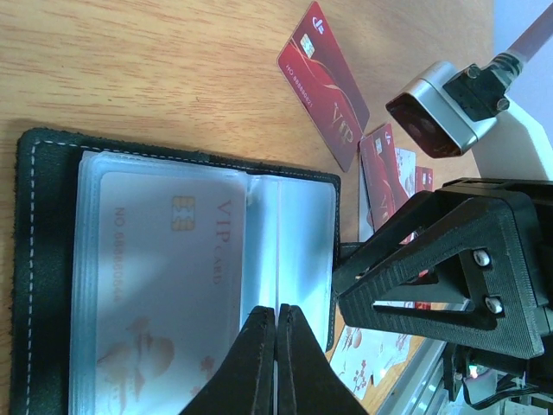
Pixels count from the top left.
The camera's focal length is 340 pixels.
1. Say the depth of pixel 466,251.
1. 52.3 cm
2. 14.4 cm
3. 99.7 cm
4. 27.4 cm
2.
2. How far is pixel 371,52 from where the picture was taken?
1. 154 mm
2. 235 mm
2.
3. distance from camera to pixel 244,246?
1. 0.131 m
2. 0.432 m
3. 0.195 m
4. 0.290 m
1.
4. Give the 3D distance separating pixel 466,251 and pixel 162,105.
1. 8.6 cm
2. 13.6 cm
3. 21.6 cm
2.
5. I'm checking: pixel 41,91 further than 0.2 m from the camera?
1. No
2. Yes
1.
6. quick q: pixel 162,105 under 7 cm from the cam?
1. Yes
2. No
2.
